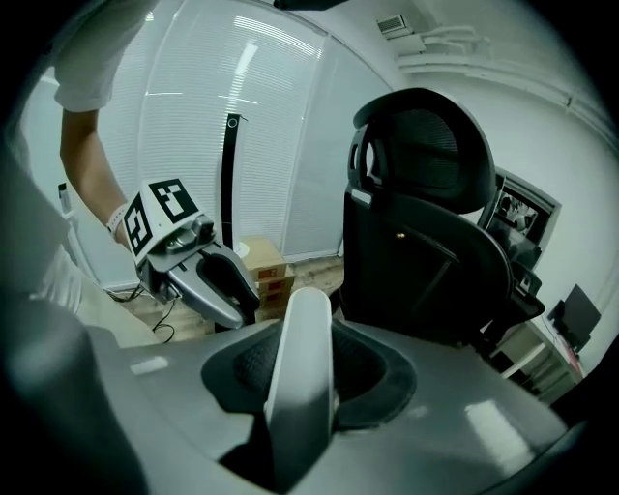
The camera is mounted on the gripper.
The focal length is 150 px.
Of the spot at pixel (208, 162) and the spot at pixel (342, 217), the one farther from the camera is the spot at pixel (342, 217).
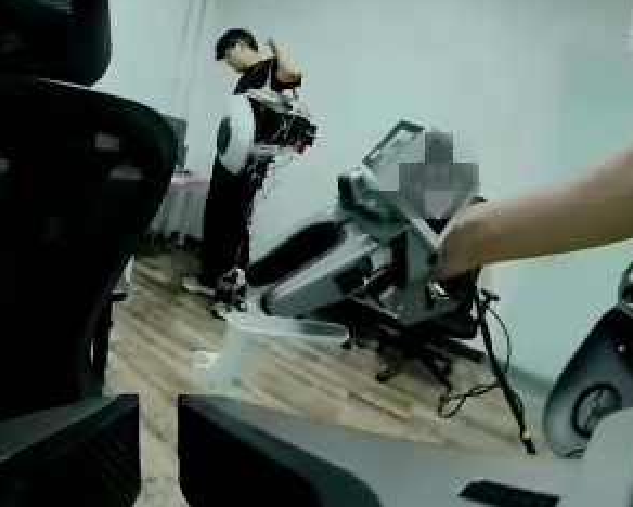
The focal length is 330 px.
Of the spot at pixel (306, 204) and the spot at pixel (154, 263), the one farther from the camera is the spot at pixel (306, 204).
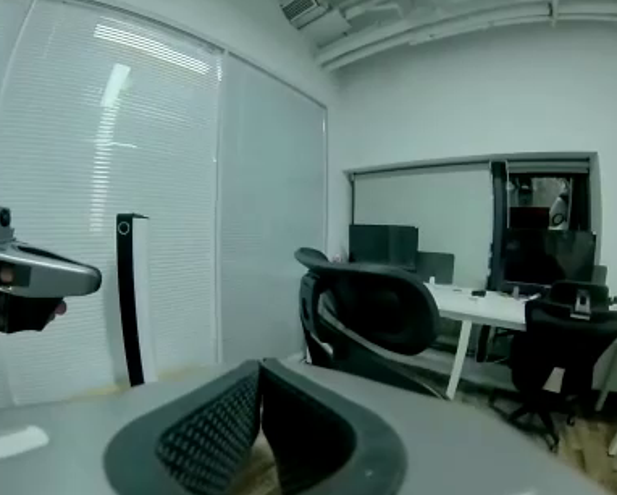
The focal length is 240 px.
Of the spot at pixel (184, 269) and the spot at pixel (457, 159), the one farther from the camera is the spot at pixel (457, 159).
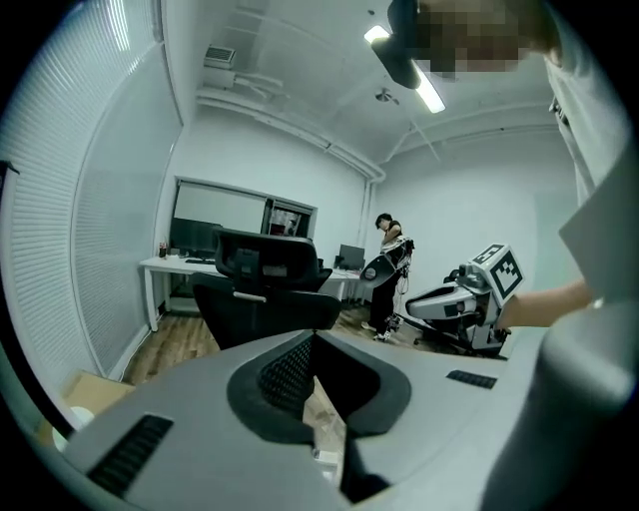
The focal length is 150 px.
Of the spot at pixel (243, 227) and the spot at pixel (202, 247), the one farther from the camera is the spot at pixel (243, 227).
